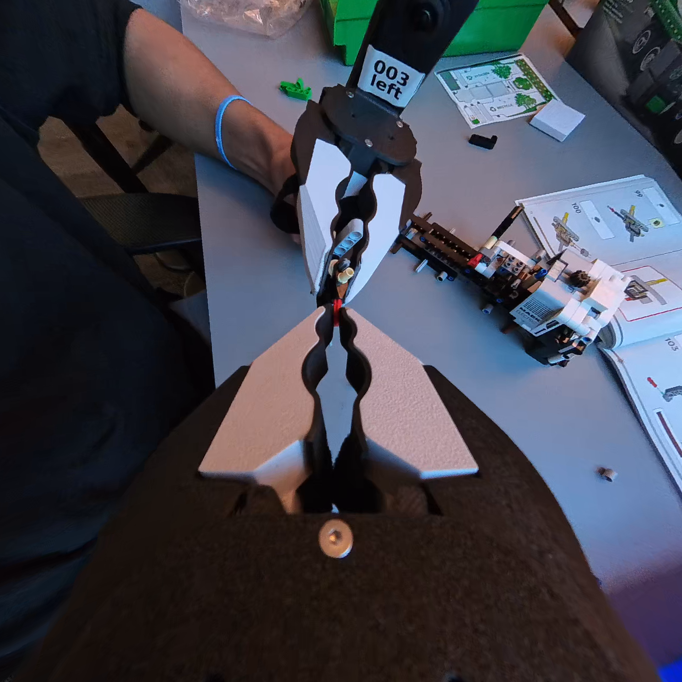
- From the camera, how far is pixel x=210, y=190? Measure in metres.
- 0.331 m
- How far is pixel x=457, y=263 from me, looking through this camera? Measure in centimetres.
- 29.1 cm
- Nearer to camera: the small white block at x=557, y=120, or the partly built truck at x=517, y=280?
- the partly built truck
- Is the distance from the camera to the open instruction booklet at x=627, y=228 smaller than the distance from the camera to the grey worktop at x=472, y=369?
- no
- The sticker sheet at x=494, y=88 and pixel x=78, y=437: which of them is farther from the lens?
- the sticker sheet at x=494, y=88
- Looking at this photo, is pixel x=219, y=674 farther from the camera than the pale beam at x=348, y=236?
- no
